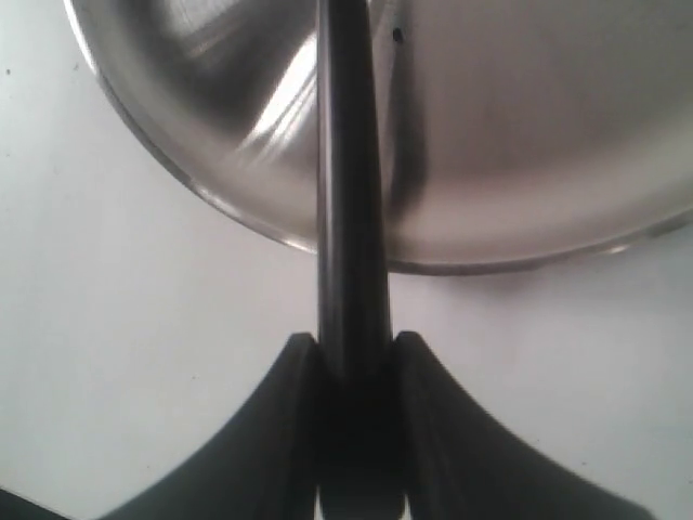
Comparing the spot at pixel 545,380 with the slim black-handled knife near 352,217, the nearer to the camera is the slim black-handled knife near 352,217.
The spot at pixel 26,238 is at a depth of 20.6 cm.
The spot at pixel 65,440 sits 19.9 cm from the camera.
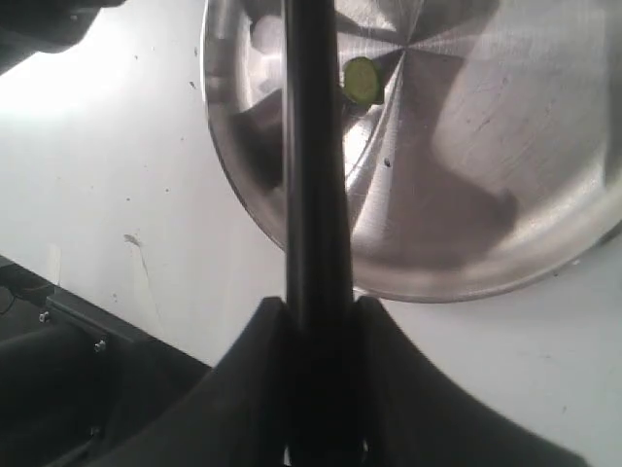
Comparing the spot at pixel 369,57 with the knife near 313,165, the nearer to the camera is the knife near 313,165.
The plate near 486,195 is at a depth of 23.8 cm.
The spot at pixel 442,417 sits 7.1 cm from the camera.
